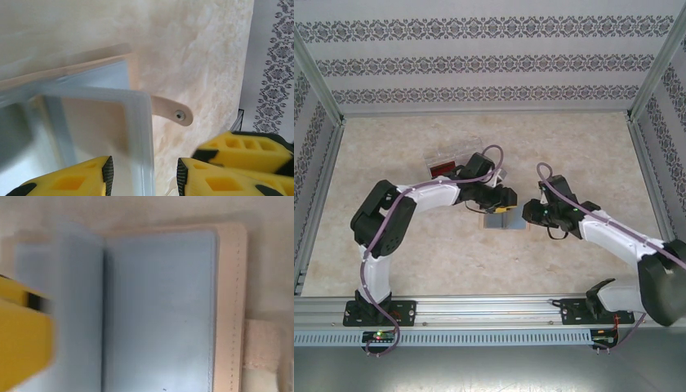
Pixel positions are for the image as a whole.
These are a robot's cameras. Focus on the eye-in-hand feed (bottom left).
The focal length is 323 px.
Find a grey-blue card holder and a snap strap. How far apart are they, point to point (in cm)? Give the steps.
Grey-blue card holder: pixel (160, 320), depth ≈ 15.9 cm
Snap strap: pixel (270, 357), depth ≈ 13.9 cm
Offset in the image plane ≈ 5.0 cm
Depth offset = 15.9 - 13.9 = 2.0 cm
Total distance = √(offset in the image plane² + depth offset²) = √(5.0² + 2.0²) = 5.4 cm
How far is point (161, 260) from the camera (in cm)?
15.9
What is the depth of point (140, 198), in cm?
16.9
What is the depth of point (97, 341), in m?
0.164
